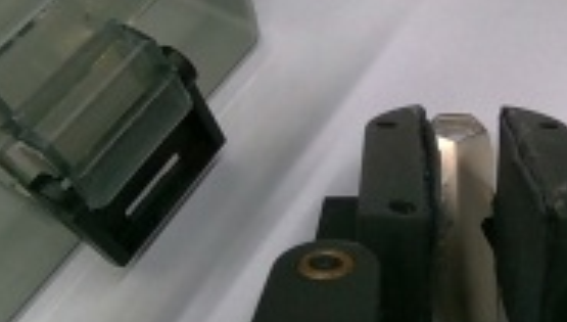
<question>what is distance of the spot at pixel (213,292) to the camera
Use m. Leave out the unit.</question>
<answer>0.113</answer>
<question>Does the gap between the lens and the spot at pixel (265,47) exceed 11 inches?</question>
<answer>No</answer>
